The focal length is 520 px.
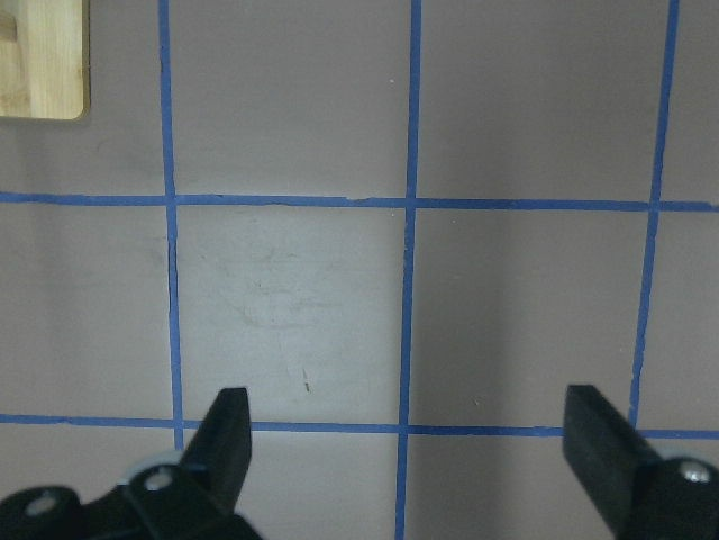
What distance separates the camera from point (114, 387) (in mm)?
528

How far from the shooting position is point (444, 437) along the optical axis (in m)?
0.531

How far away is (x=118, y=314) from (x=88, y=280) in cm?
4.5

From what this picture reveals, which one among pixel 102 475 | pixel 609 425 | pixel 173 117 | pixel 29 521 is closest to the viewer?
pixel 29 521

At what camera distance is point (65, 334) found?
52.3 cm

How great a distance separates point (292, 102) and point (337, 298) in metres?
0.194

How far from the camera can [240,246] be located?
514 mm

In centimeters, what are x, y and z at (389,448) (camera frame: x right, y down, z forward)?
(2.6, 18.3, 53.2)

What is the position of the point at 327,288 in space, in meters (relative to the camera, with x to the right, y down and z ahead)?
(-0.037, 0.019, 0.517)

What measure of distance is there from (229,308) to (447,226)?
231 millimetres

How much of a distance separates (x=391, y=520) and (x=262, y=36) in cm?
49.8

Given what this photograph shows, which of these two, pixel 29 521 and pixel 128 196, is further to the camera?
pixel 128 196

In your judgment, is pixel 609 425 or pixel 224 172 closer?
pixel 609 425

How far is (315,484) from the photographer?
53.6 cm

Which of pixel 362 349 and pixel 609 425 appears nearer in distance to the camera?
pixel 609 425

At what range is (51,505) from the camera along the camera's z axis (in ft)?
0.299

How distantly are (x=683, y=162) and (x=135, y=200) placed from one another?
0.540 meters

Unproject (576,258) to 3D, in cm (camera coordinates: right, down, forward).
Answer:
(21.0, -1.1, 51.3)

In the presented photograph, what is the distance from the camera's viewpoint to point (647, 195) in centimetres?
51.0

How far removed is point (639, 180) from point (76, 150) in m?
0.550

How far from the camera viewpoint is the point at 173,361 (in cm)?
52.5

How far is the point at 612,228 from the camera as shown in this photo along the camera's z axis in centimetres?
51.3

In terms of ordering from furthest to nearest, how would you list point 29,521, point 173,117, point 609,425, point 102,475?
point 102,475 → point 173,117 → point 609,425 → point 29,521
